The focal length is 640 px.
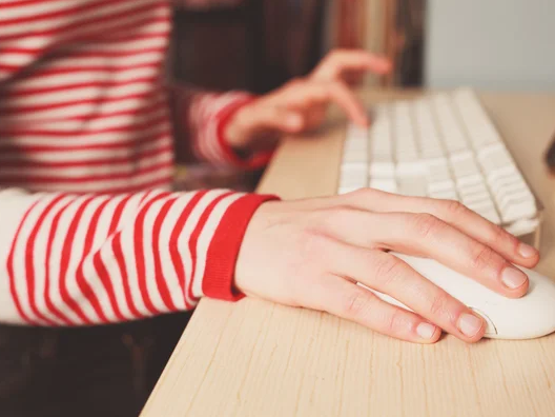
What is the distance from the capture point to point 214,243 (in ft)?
1.49

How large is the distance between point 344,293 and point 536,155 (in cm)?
40

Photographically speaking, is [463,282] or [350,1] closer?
[463,282]

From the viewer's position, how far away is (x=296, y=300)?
1.42ft

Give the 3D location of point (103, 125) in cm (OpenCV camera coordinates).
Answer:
(-21, -10, 77)

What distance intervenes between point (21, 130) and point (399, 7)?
76 cm

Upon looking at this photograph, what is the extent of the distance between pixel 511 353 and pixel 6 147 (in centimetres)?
59

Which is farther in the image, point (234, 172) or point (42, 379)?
point (234, 172)

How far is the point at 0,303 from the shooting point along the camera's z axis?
509mm

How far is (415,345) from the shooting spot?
15.6 inches

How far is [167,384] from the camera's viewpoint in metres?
0.37

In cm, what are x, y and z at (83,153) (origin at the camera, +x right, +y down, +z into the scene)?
(-23, -7, 75)

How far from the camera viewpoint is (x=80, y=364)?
697 millimetres

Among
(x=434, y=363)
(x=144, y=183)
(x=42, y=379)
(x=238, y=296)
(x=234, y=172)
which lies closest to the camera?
(x=434, y=363)

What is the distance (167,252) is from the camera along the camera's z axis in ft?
1.52

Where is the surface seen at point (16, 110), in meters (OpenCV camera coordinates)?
(-0.30, -0.11, 0.73)

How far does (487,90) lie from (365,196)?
24.9 inches

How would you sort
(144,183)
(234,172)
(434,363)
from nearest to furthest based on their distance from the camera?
(434,363) → (144,183) → (234,172)

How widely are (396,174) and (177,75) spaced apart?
135 centimetres

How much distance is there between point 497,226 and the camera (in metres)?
0.43

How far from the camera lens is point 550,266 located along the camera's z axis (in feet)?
1.55

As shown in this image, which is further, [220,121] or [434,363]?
[220,121]

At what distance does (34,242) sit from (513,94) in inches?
28.7
